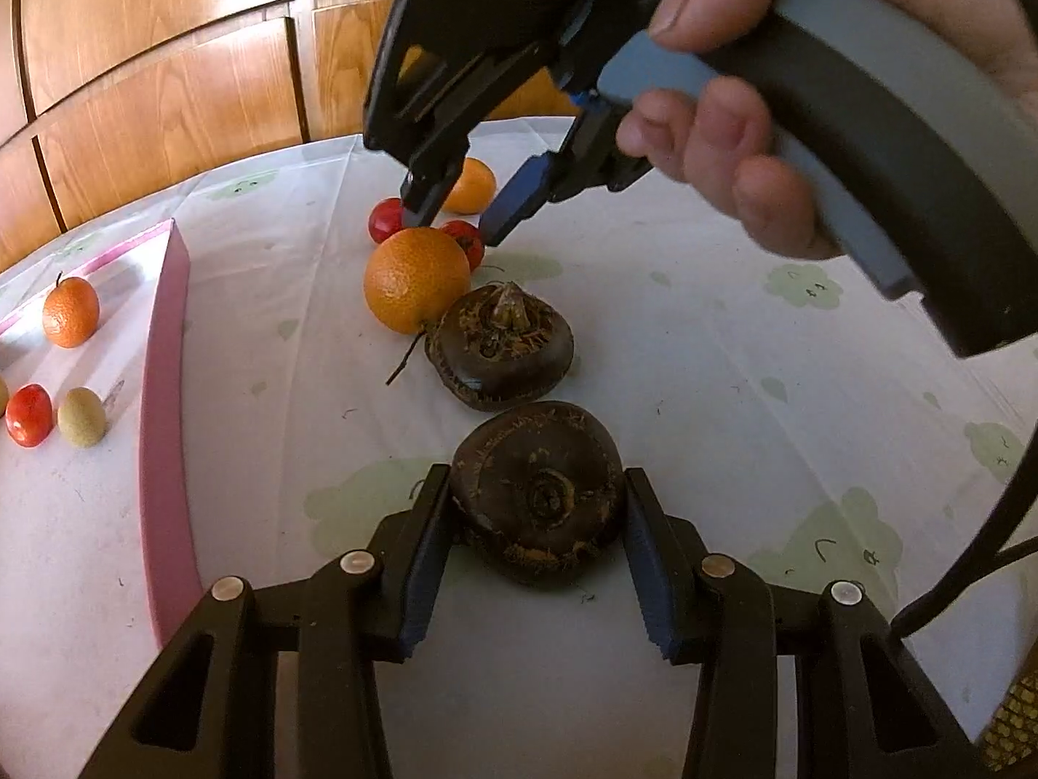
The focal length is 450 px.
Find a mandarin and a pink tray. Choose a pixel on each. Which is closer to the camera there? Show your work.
Mandarin: at (416, 287), depth ≈ 15.4 cm
Pink tray: at (165, 437), depth ≈ 10.6 cm
Depths: 10.6 < 15.4
Closer to the camera: pink tray
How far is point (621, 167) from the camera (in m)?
0.173
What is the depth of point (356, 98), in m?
0.374
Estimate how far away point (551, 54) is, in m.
0.103
